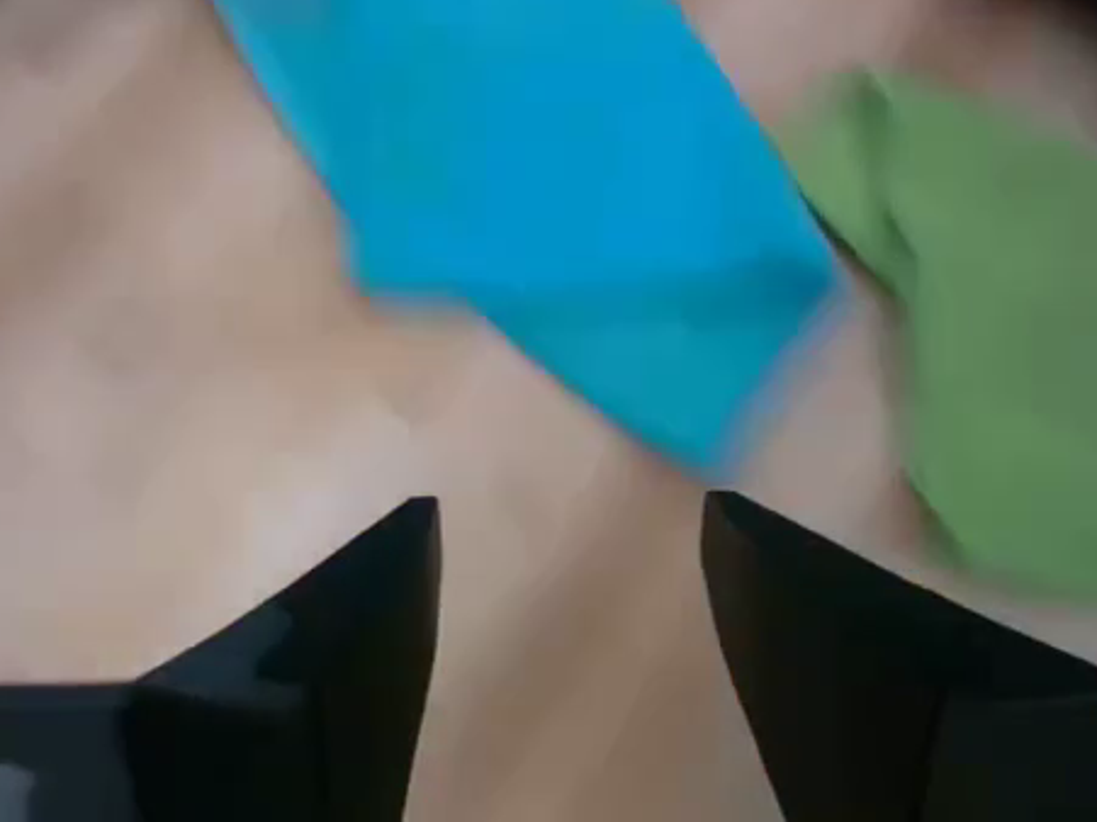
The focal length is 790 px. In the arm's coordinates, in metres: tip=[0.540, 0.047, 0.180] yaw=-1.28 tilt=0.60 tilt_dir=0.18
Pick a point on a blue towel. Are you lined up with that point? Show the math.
Blue towel: pixel (536, 166)
Where the gripper would land, going straight down: (487, 567)
Gap right in the image ≈ 0.018 m
Gap up in the image ≈ 0.151 m
Image right, in the arm's axes = (cos(yaw), sin(yaw)) = (cos(-1.28), sin(-1.28)) = (0.287, -0.958)
Image up, in the arm's axes = (-sin(yaw), cos(yaw)) = (0.958, 0.287)
Move = gap right × image right + gap up × image up = 0.018 × (0.287, -0.958) + 0.151 × (0.958, 0.287) = (0.150, 0.026) m
Goal = tip + move = (0.540, 0.047) + (0.150, 0.026) = (0.690, 0.073) m
Length of the move = √(0.150² + 0.026²) = 0.152 m
Lined up (within 0.02 m)? 0.152 ≥ 0.02, so no
